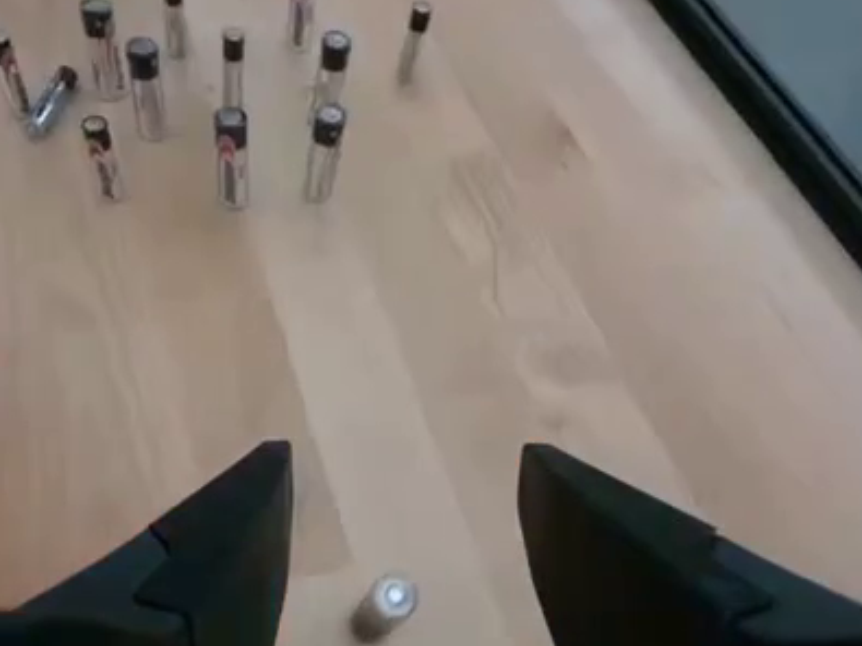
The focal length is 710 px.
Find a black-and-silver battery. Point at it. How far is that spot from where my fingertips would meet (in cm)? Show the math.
Where the fingertips would meet: at (414, 466), depth ~ 10.9 cm
Black-and-silver battery: at (145, 55), depth ~ 31.2 cm
Forward = object depth - fingertip depth = 31.2 - 10.9 = 20.3 cm
Right of the fingertips ~ -9.9 cm
Down from the fingertips ~ -14.6 cm
Distance = sqrt(forward**2 + right**2 + down**2) = sqrt(20.3**2 + (-9.9)**2 + (-14.6)**2) = 26.9 cm
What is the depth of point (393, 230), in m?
0.34
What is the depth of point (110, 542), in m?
0.25
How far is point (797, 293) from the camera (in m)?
0.35
